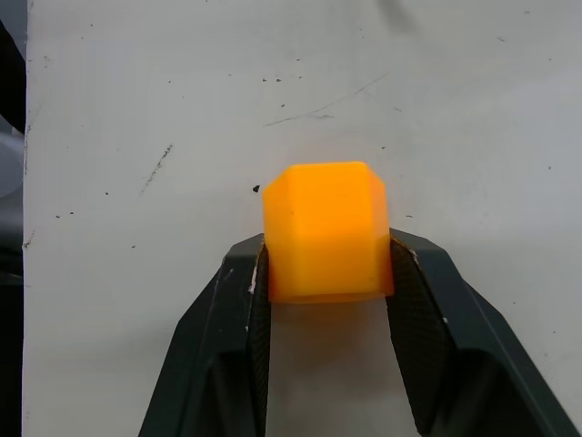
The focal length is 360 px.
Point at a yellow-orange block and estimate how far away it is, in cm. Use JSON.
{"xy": [324, 209], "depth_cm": 8.1}
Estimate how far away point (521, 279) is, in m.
0.098
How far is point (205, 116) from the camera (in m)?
0.118
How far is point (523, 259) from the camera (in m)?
0.099
